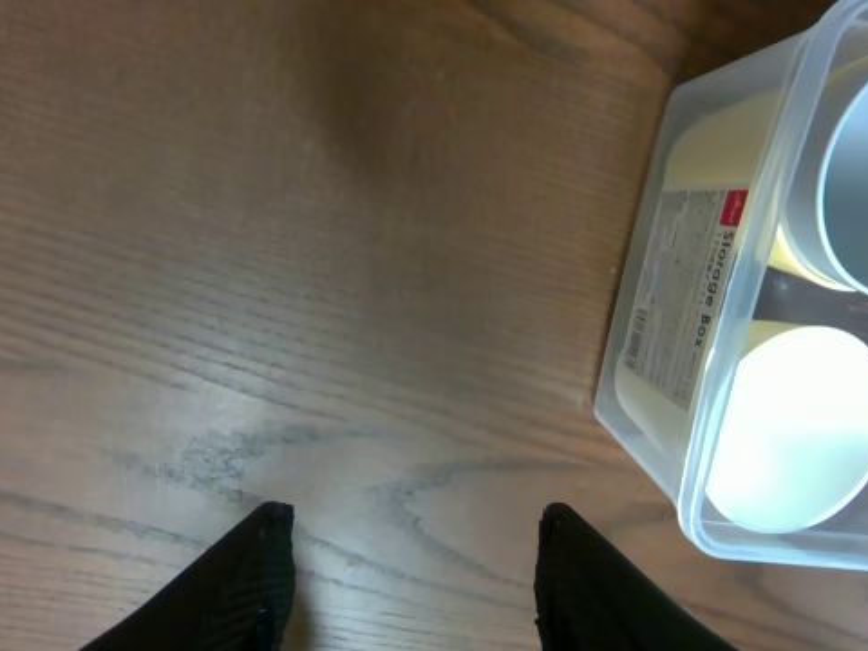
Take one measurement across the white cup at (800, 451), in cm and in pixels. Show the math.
True size ≈ 7.4 cm
Edges: (779, 533), (832, 328)
Size in the image = √((832 − 779)² + (533 − 328)²) = 212 px
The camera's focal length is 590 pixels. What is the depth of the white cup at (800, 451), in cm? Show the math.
Depth = focal length × true size / size in the image = 590 × 7.4 / 212 = 20.6 cm
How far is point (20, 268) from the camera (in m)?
0.240
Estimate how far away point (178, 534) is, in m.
0.278
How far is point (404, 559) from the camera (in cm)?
30.0
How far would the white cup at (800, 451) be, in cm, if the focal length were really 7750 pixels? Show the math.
Depth = focal length × true size / size in the image = 7750 × 7.4 / 212 = 270.5 cm
